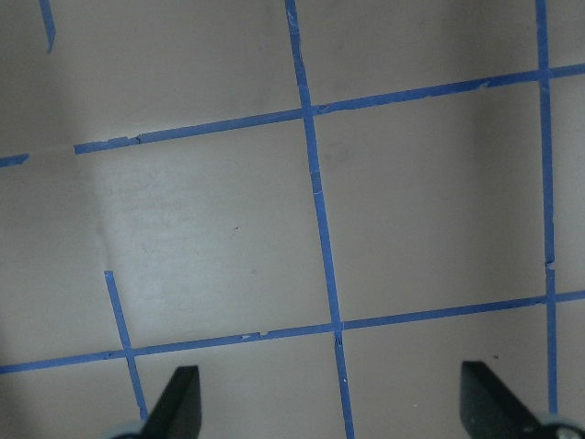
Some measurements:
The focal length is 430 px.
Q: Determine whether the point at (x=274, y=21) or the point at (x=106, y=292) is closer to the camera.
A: The point at (x=274, y=21).
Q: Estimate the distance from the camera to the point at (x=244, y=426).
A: 52.3 cm.
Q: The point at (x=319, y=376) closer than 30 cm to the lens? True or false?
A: False.
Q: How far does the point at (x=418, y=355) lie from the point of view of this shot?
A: 49.3 cm.
